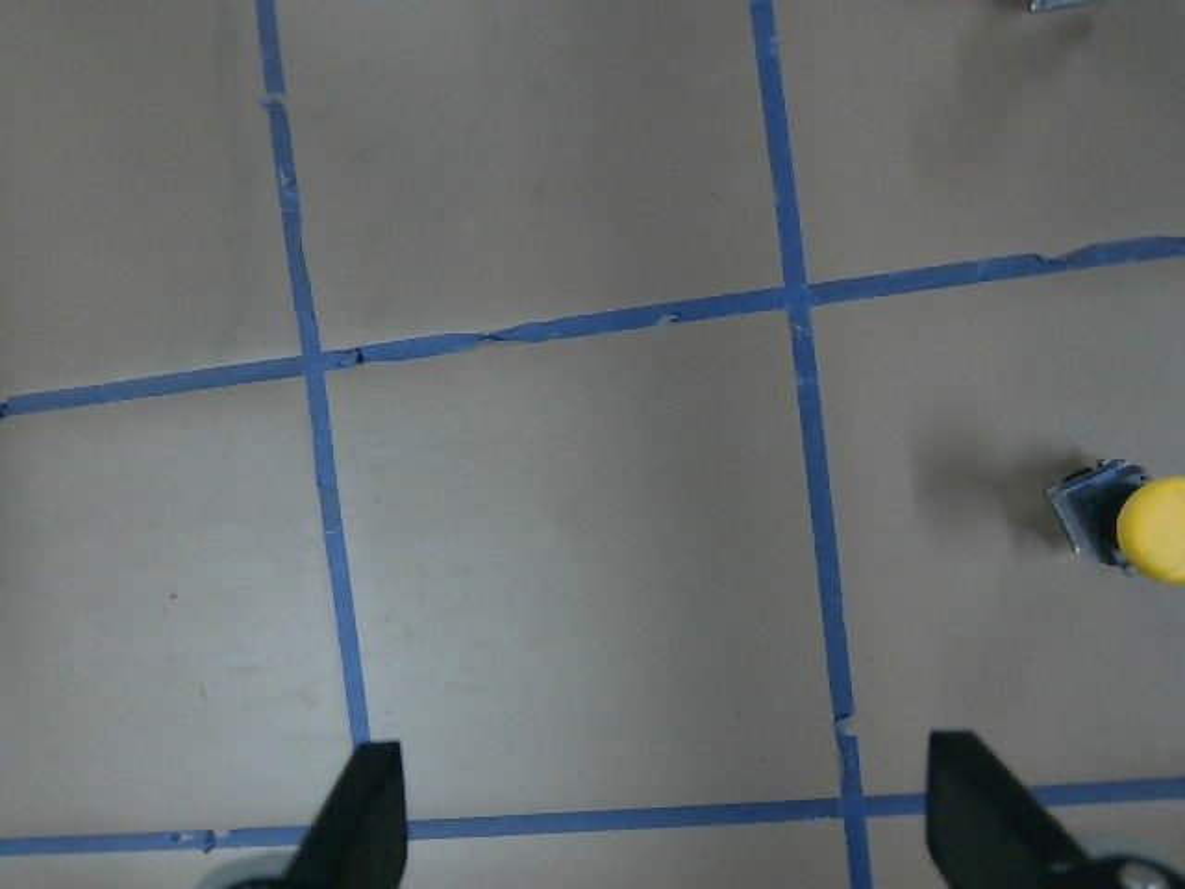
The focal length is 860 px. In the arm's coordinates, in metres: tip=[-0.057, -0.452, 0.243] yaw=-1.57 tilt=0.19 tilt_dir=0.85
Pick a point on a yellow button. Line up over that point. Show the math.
Yellow button: pixel (1154, 510)
Where the gripper would land: (703, 576)
Error right in the image ≈ 0.165 m
Error up in the image ≈ 0.034 m
Image right, in the arm's axes = (cos(yaw), sin(yaw)) = (cos(-1.57), sin(-1.57)) = (0.001, -1.000)
Image up, in the arm's axes = (-sin(yaw), cos(yaw)) = (1.000, 0.001)
Move = error right × image right + error up × image up = 0.165 × (0.001, -1.000) + 0.034 × (1.000, 0.001) = (0.034, -0.165) m
Goal = tip + move = (-0.057, -0.452) + (0.034, -0.165) = (-0.023, -0.617) m
Length of the move = √(0.034² + (-0.165)²) = 0.168 m
Already lined up (within 0.02 m)? 0.168 ≥ 0.02, so no
